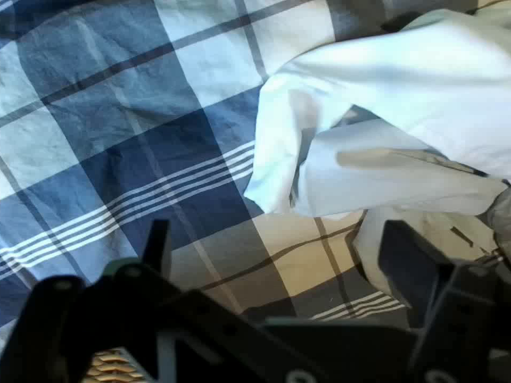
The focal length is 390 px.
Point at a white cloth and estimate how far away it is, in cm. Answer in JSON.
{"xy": [442, 76], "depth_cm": 36.5}
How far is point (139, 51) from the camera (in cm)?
40.7
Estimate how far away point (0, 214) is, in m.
0.47
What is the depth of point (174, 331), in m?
0.09
